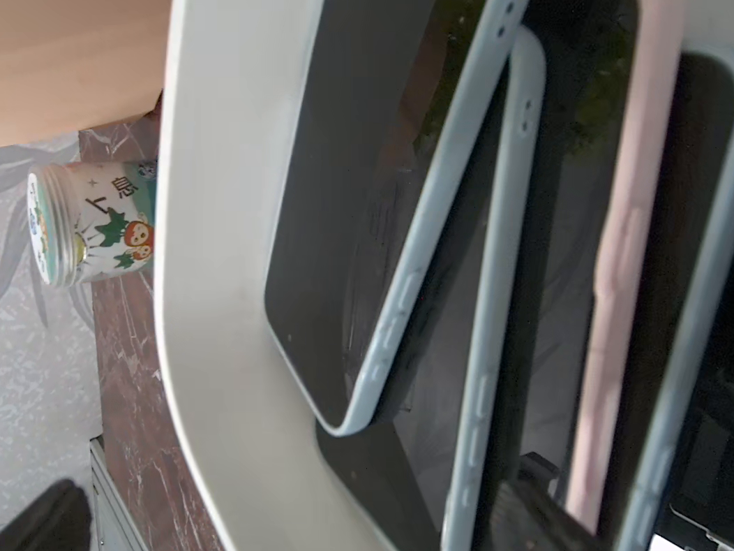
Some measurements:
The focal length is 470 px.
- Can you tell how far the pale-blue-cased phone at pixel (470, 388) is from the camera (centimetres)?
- Estimated at 13.1 centimetres.
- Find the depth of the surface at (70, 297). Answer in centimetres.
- 58.0 centimetres, roughly.
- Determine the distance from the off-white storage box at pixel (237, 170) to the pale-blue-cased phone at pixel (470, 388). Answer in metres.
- approx 0.105 metres
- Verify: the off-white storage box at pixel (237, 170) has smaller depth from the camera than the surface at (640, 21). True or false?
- False.
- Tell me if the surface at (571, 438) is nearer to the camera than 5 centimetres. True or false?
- False.
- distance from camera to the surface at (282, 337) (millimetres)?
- 193 millimetres, roughly.
